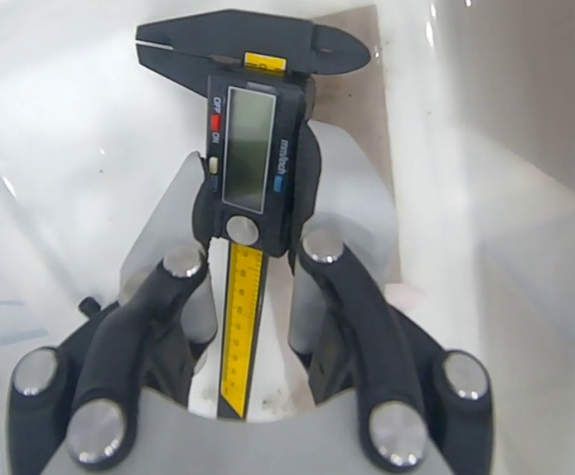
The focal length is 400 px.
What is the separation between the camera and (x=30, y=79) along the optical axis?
0.393ft

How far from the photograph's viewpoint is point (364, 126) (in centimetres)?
14.3

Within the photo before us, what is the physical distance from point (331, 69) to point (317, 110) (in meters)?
0.035

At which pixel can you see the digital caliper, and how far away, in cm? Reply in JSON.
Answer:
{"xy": [248, 149], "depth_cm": 10.7}

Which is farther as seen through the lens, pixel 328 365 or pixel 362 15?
pixel 362 15

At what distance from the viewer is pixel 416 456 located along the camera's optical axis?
0.200 feet

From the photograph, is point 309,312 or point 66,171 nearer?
point 309,312

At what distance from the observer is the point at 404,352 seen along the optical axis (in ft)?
0.245

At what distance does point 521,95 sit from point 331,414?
9.9cm

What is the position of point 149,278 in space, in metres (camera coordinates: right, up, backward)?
(-0.029, -0.009, -0.085)

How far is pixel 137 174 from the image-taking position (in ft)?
0.473

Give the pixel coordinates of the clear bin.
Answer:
(555,74)

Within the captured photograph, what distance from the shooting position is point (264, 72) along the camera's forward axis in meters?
0.101

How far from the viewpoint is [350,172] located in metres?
0.101

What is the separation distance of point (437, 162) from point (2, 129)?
16.3 centimetres

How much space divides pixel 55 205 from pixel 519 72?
0.164m

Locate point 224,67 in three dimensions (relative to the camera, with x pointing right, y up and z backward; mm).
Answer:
(-17, 46, -101)

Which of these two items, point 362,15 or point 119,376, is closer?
point 119,376

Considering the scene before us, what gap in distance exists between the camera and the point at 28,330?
0.601 feet
